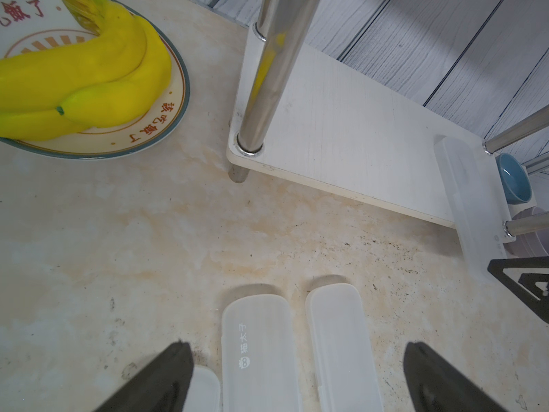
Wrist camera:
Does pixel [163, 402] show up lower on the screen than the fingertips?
Yes.

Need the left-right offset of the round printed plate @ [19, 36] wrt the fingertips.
My estimate is 26.8 cm left.

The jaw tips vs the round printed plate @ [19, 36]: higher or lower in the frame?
In the frame, the jaw tips appear lower than the round printed plate @ [19, 36].

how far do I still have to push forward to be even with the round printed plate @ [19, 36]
About 21.8 cm.

